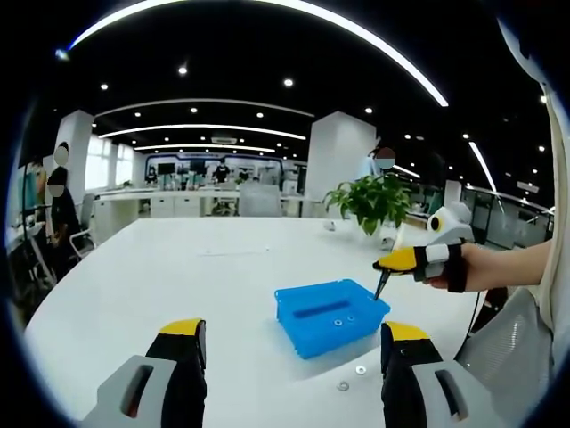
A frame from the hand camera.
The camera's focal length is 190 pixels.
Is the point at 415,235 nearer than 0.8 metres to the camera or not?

No

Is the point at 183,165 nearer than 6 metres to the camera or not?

Yes

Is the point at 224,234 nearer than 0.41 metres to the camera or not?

No

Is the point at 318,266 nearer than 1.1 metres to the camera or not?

Yes

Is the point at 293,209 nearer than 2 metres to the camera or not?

No

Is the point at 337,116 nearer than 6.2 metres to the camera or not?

Yes

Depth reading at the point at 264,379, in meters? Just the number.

0.181

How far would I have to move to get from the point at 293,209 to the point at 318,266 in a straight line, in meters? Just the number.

3.764

